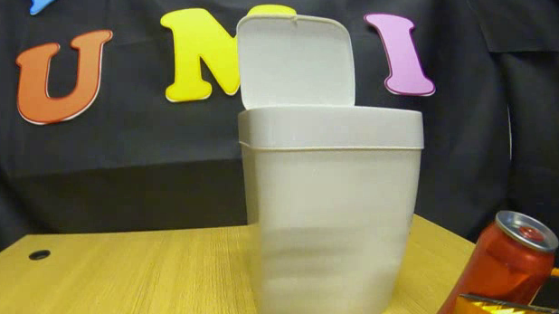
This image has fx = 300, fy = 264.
Q1. From the camera, how far is the surface at (313, 191)? In centimetres, please. Tell me briefly.
A1. About 25.3 centimeters.

Q2. Estimate depth: the surface at (403, 101). In centimetres, please. Tell me briefly.
A2. About 72.7 centimeters from the camera.

Q3. Any idea how far the surface at (199, 279) is from the surface at (403, 101)? In centimetres, please. Tell me briefly.
A3. Roughly 69.0 centimeters in a straight line.

